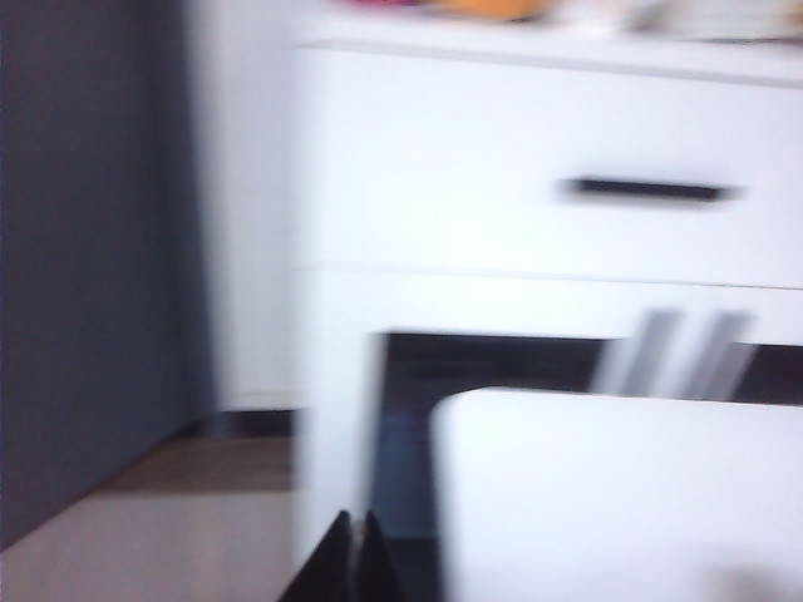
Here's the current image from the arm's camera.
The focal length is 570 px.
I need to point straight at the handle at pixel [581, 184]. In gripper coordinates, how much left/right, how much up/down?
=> Right by 15.0cm and down by 6.9cm
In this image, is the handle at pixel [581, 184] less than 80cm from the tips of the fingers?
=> Yes
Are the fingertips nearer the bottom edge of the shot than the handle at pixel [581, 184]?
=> Yes
